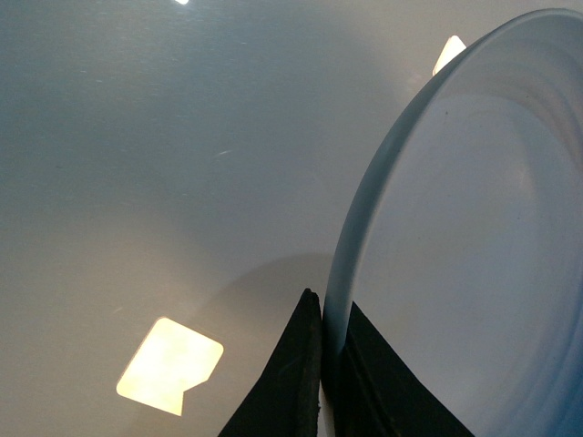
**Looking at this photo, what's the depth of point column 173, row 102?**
20.5 centimeters

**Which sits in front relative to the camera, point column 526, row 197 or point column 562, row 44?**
point column 562, row 44

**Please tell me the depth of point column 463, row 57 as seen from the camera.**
9.3 centimeters

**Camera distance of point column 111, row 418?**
18.8 centimeters

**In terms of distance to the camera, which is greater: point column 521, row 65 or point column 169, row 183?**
point column 169, row 183

